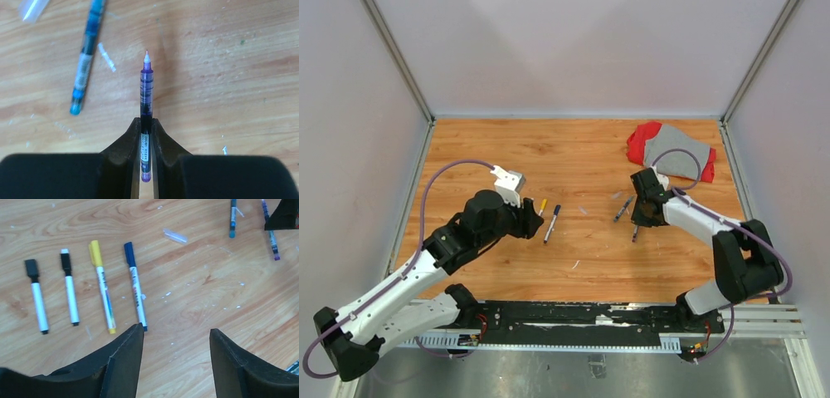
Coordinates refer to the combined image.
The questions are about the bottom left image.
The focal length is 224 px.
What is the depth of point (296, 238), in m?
0.453
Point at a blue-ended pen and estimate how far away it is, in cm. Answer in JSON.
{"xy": [135, 286], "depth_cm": 33.6}
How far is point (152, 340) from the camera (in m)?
0.337
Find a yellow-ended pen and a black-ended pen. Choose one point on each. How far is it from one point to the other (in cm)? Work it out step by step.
Yellow-ended pen: pixel (102, 286), depth ≈ 32.3 cm
Black-ended pen: pixel (36, 298), depth ≈ 29.7 cm
Gap in the image plane ≈ 8.3 cm
Depth gap = 32.3 − 29.7 = 2.6 cm
Total distance = √(gap in the image plane² + depth gap²) = √(8.3² + 2.6²) = 8.7 cm
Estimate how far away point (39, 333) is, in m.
0.298
